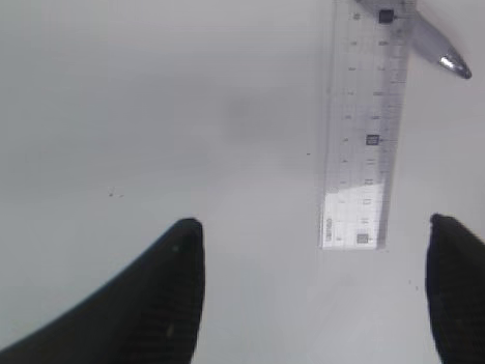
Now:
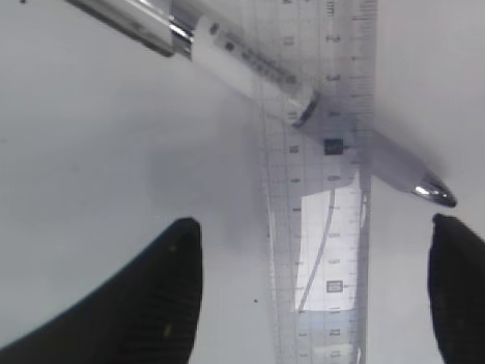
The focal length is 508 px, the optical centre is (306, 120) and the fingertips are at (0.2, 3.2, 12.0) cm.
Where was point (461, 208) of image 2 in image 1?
[474, 82]
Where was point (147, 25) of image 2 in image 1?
out of view
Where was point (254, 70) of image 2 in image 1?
out of view
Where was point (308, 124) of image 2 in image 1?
out of view
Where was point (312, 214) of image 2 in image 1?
[363, 73]
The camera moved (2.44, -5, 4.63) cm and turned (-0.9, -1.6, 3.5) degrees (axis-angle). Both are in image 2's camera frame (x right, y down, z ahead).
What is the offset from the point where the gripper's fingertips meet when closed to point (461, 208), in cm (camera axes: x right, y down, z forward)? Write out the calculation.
In image 1: (474, 82)
Lens distortion: small
Without the rotation = (474, 82) rotated by (0.9, 1.6, -3.5) degrees = (487, 63)
Shift in y = 63 - 208 = -145 px
Pixels from centre = 63 - 120 = -57 px
Depth = (focal length * move down - pixels from centre * move ahead) / shift = (508 * (-5) - (-57) * 4.63) / (-145) = (-2540 - (-263.91)) / (-145) = -2276.09 / (-145) = 15.7 cm
Right of the camera = (x - centre x) * depth / focal length = (461 - 306) * 15.7 / 508 = 4.8 cm
Down from the camera = (y - centre y) * depth / focal length = (208 - 120) * 15.7 / 508 = 2.7 cm
From the fingertips = (right, down, depth) - fingertips = (4.8, 2.7, 15.7) - (0.2, 3.2, 12.0) = (4.6, -0.5, 3.7) cm
Would closing now pinch that exact spot? no
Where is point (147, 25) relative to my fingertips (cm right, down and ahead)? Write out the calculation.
In image 1: out of view, so can't triangulate
Depth by eye: about 12.0 cm
Right of the camera = (x - centre x) * depth / focal length = (147 - 306) * 12.0 / 508 = -3.8 cm
Down from the camera = (y - centre y) * depth / focal length = (25 - 120) * 12.0 / 508 = -2.2 cm
From the fingertips = (right, down, depth) - fingertips = (-3.8, -2.2, 12.0) - (0.2, 3.2, 12.0) = (-4.0, -5.4, 0.0) cm
Would closing now pinch that exact spot? no
